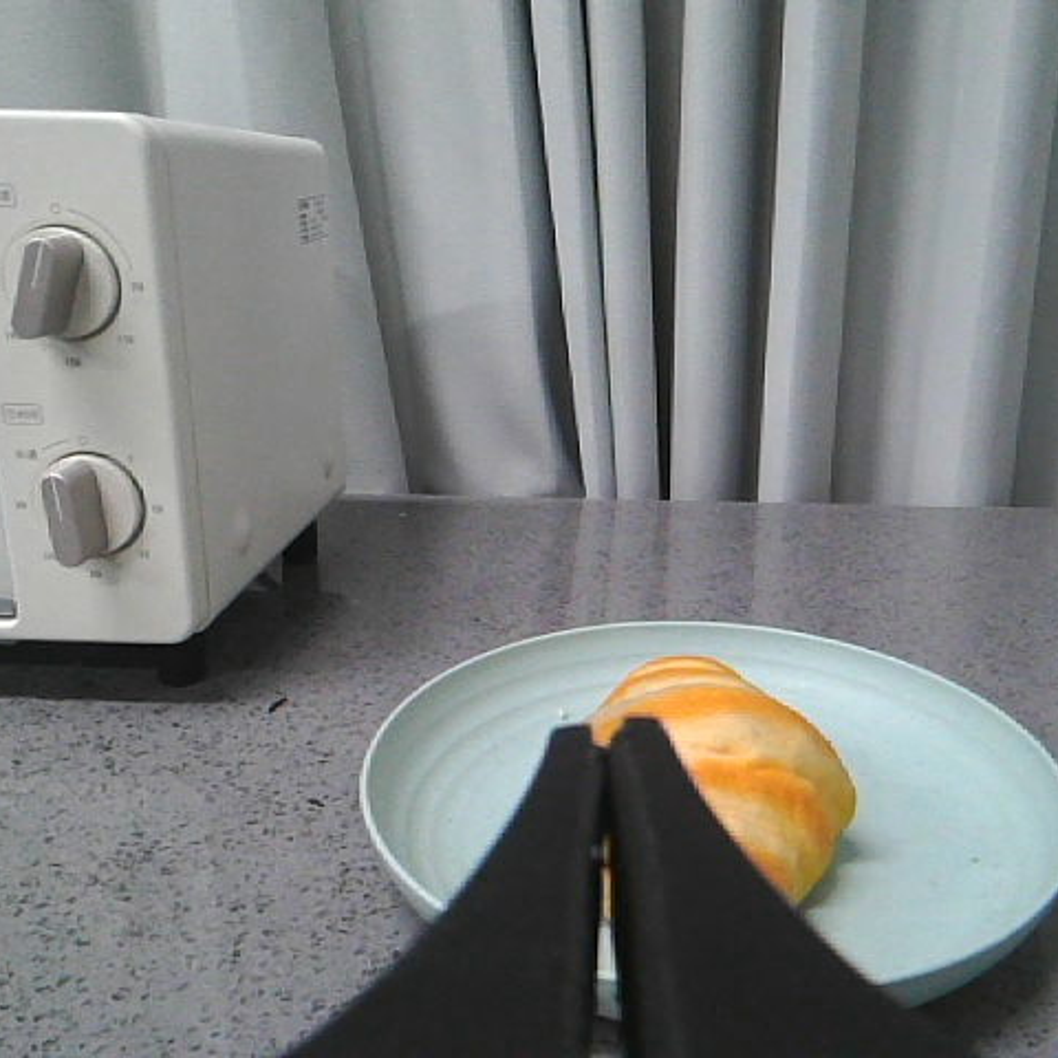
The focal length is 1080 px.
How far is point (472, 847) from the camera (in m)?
0.308
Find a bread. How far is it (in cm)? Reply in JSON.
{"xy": [735, 761], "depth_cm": 28.2}
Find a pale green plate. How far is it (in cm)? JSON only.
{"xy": [964, 836], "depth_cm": 31.7}
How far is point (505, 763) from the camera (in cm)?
35.2
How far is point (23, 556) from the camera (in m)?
0.377
